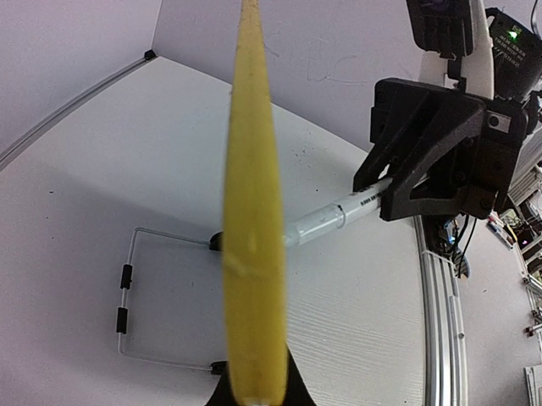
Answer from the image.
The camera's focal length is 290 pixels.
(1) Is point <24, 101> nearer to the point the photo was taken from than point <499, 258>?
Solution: yes
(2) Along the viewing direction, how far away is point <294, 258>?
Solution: Maybe 0.401 metres.
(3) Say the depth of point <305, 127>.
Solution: The depth is 0.651 metres.
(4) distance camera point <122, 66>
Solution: Point <122, 66> sits about 0.585 metres away.
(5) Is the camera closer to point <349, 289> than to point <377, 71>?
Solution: yes
